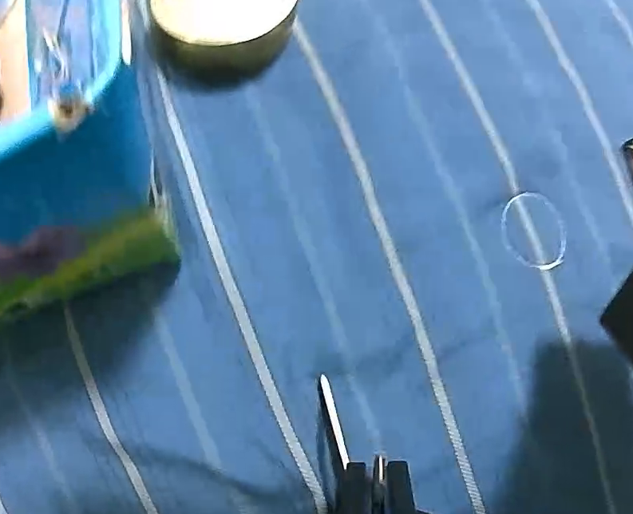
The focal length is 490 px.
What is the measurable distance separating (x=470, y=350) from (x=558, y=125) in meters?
0.132

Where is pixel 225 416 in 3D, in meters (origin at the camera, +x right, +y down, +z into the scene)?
(-0.038, 0.063, 0.189)

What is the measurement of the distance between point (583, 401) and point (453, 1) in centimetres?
22.5

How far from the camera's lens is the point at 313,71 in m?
0.219

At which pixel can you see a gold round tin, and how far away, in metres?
(225, 4), 0.199 metres

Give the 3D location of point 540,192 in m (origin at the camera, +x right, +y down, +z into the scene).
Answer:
(0.110, -0.035, 0.224)

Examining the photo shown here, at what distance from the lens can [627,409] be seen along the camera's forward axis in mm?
210

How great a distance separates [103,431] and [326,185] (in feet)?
0.461

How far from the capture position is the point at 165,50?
212 mm

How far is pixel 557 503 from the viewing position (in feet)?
0.645

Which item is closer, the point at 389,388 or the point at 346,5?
the point at 389,388

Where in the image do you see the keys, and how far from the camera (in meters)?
(335, 423), 0.193 meters

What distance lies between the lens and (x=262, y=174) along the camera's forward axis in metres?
0.208

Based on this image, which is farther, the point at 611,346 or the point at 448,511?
the point at 611,346

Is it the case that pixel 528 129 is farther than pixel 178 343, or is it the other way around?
pixel 528 129

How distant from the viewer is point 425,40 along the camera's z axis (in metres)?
0.231

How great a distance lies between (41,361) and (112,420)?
41mm

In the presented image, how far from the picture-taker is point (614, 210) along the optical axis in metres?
0.229

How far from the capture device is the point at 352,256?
20.6 centimetres
